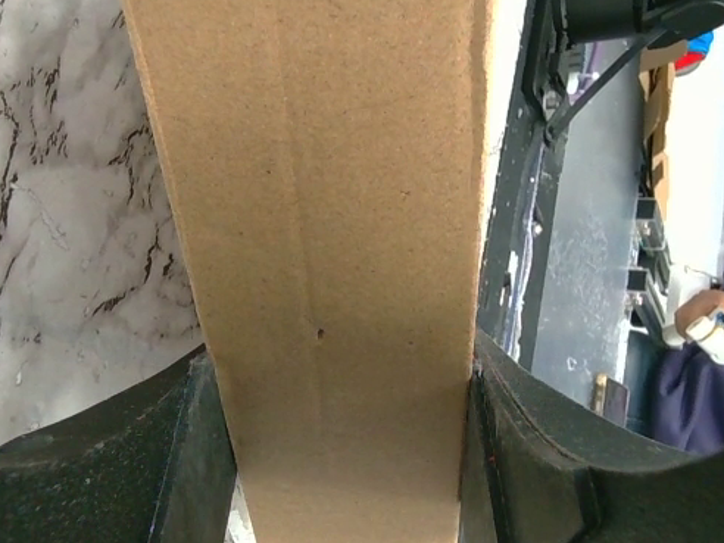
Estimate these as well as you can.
Determine whether point (390, 355) is positioned at a distance of less than 20 centimeters from the camera. -> Yes.
Quick one: depth of point (256, 147)? Reply in plain English. -> Estimated at 8.7 centimeters.
What's the distance from my viewpoint to point (487, 462)? Reply in plain English. -> Approximately 10.0 centimeters.
How long would a straight line from point (390, 355) to point (256, 147) be? Reply in plain English. -> roughly 4.5 centimeters
